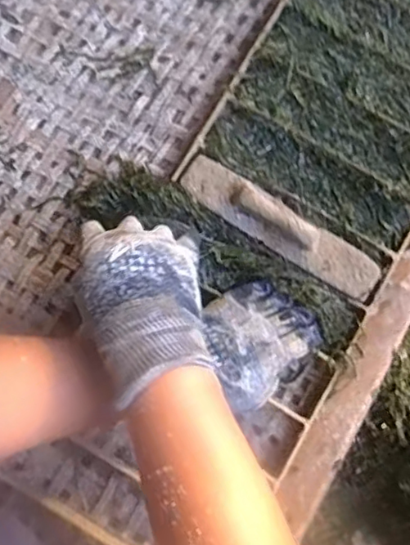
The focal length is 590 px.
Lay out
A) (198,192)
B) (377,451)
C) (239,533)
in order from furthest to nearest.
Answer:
(377,451), (198,192), (239,533)

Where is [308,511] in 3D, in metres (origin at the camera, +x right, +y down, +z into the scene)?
(0.095, 0.219, 0.547)

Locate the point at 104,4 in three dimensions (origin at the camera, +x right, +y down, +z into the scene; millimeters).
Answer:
(-114, -304, 659)

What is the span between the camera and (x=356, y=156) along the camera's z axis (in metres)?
0.584

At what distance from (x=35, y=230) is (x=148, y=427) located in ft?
1.012

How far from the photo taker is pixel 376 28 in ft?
1.983

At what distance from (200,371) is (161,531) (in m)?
0.094

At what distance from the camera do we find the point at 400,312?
56.9 cm

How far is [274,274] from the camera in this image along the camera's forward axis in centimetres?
55.1

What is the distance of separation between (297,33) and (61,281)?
1.148ft

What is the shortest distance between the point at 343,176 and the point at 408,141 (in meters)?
0.076

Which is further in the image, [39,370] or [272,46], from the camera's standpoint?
[272,46]

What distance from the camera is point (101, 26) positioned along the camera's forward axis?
2.146ft

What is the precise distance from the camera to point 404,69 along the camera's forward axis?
0.596 m

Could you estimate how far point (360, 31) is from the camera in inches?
23.71

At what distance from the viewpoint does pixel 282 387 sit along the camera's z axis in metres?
0.572

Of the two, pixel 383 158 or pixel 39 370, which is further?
pixel 383 158

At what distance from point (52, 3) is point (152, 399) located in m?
0.503

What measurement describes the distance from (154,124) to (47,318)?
8.88 inches

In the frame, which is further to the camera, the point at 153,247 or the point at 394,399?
the point at 394,399

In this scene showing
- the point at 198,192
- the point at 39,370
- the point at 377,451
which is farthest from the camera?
the point at 377,451

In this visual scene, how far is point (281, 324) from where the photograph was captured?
20.84 inches

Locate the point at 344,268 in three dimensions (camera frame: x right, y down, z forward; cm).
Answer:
(13.2, -0.4, 55.3)
